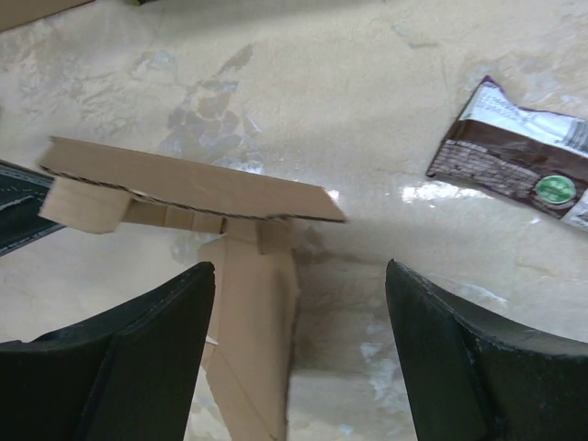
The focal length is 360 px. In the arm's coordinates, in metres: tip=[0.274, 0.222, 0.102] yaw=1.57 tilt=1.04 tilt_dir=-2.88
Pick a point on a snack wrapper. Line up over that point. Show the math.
Snack wrapper: at (524, 165)
Spot straight below the gripper: (355, 268)
Offset right in the picture ≈ 0.093 m
Offset up in the picture ≈ 0.050 m
Picture right, in the arm's axes = (cos(yaw), sin(yaw)) = (cos(1.57), sin(1.57)) = (0.001, 1.000)
Picture up, in the arm's axes = (-sin(yaw), cos(yaw)) = (-1.000, 0.001)
Move = offset right * picture right + offset up * picture up = 0.093 * (0.001, 1.000) + 0.050 * (-1.000, 0.001) = (-0.050, 0.093) m
New position = tip + move = (0.274, 0.222) + (-0.050, 0.093) = (0.224, 0.315) m
Distance to move = sqrt((-0.050)^2 + 0.093^2) = 0.106 m
Lined up before the move (within 0.02 m)? 0.106 >= 0.02, so no
